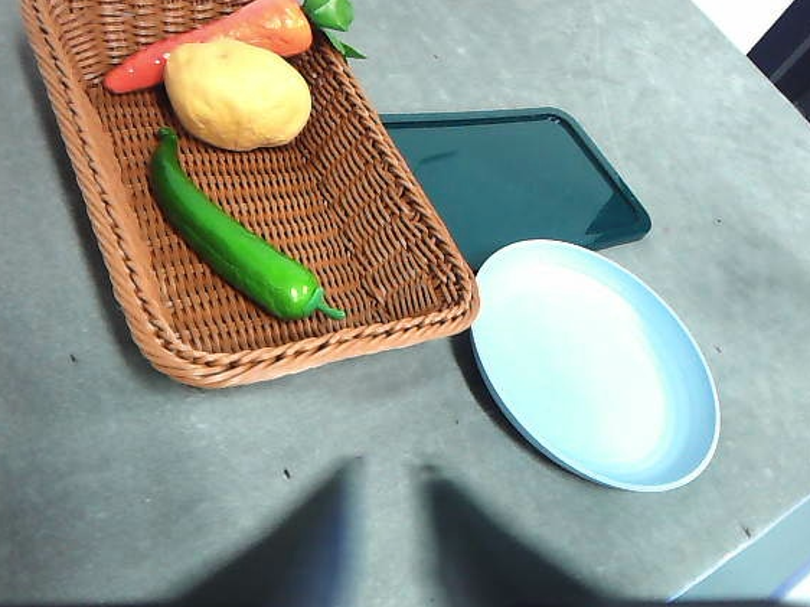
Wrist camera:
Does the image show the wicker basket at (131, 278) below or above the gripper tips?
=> above
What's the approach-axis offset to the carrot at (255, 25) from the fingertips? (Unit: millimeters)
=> about 354 millimeters
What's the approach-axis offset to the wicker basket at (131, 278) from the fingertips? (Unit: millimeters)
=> about 169 millimeters
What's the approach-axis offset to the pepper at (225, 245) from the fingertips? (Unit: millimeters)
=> about 240 millimeters
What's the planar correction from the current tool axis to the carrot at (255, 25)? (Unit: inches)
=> left 3.4 inches; up 4.6 inches
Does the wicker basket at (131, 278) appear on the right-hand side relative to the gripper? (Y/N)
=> N
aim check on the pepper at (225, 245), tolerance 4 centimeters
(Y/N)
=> N
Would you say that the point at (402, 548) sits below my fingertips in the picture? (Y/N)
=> Y
